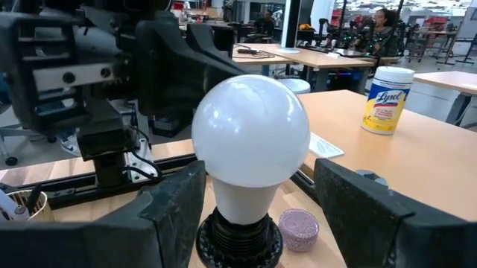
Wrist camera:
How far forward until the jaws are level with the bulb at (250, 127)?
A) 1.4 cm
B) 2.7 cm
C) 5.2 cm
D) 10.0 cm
A
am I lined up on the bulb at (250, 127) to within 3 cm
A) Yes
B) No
A
